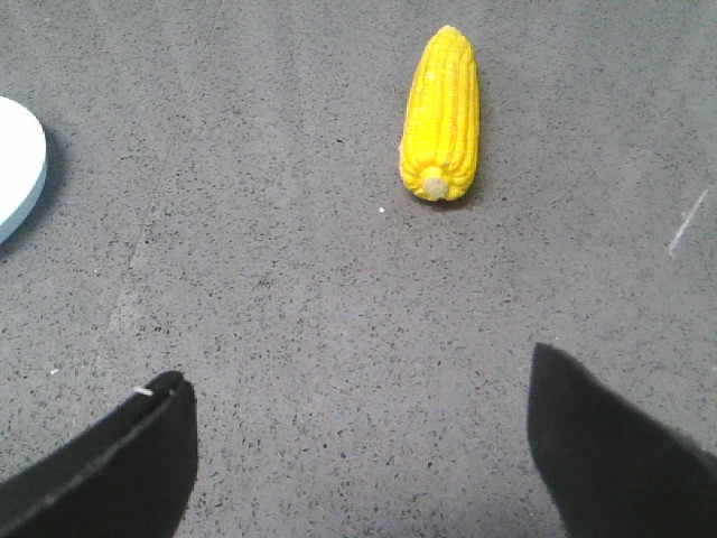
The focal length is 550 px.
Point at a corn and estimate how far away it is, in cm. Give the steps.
Position in the image: (439, 145)
Endpoints: (407, 111), (479, 114)
Apparent size = √((479 − 407)² + (114 − 111)²) = 72 px
True size ≈ 4.8 cm
Distance from the camera = focal length × true size / apparent size = 550 × 4.8 / 72 = 36.7 cm
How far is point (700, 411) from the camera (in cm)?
28.2
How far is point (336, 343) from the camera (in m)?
0.306
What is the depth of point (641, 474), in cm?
7.6
